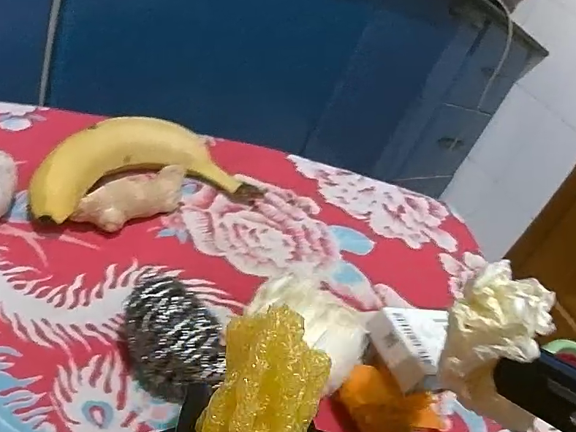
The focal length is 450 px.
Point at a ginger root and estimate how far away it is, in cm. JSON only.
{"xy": [133, 201], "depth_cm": 26.5}
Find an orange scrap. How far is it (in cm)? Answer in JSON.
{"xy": [389, 409], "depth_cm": 22.1}
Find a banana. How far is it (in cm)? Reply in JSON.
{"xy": [122, 164], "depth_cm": 29.2}
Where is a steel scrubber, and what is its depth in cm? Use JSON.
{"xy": [173, 332], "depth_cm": 19.0}
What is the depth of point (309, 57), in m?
0.612
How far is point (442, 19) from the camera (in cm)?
68.8
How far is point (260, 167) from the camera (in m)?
0.375
